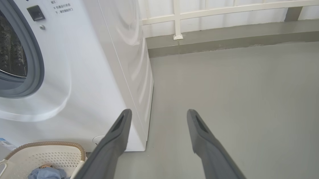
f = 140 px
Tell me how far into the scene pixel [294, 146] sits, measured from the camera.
42.4 centimetres.

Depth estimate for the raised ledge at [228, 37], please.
93.1 centimetres.

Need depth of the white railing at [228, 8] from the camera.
88.0 centimetres.

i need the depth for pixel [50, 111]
35.9 centimetres.

